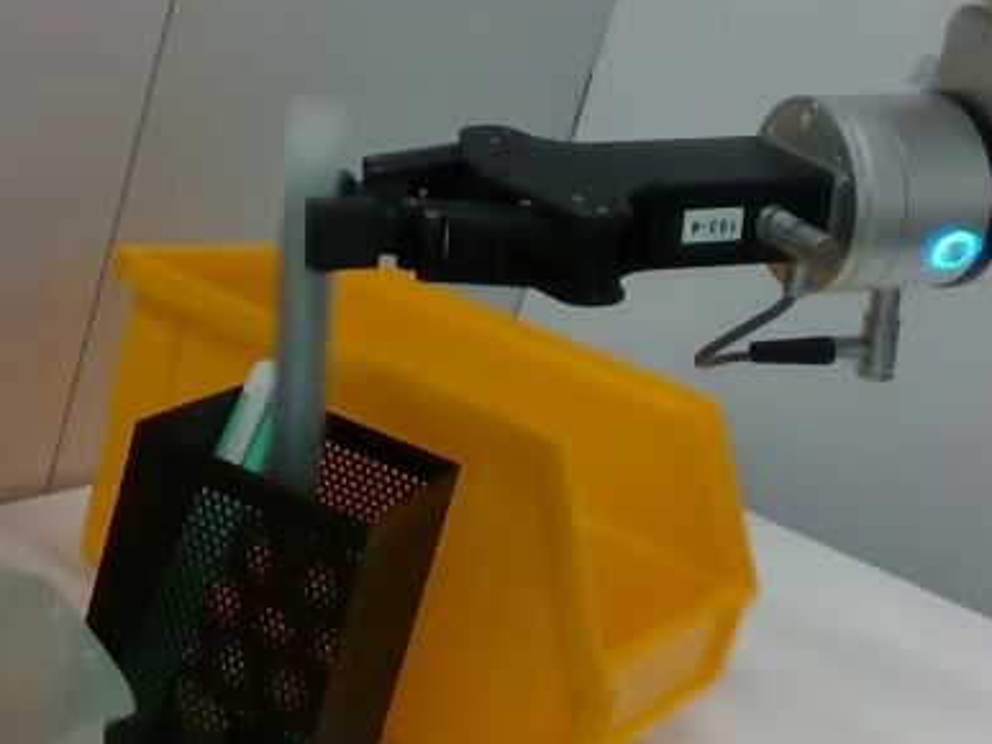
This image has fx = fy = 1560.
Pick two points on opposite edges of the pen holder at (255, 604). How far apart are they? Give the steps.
Real size ~ 9.1 cm
Edges: (96, 586), (397, 672)
Size in the image = sqrt((397 - 96)**2 + (672 - 586)**2) = 313 px
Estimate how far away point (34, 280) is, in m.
0.594
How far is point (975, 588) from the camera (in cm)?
103.1
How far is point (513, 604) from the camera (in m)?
0.472
